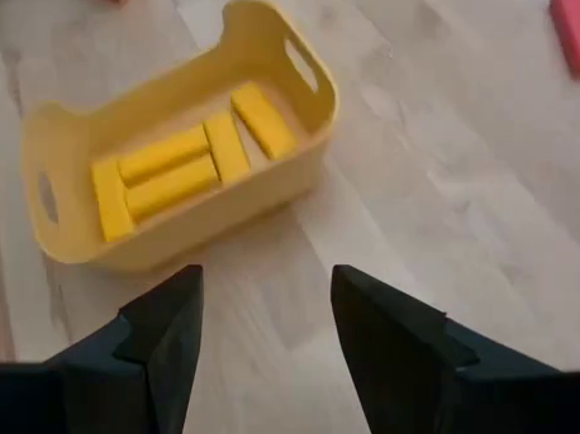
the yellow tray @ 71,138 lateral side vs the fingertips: left
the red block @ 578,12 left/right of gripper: right
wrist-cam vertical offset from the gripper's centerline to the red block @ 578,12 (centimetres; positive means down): -8.5
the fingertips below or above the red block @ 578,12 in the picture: below
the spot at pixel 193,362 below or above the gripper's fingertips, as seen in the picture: below
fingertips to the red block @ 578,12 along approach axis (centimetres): 22.4
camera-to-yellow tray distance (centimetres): 32.0
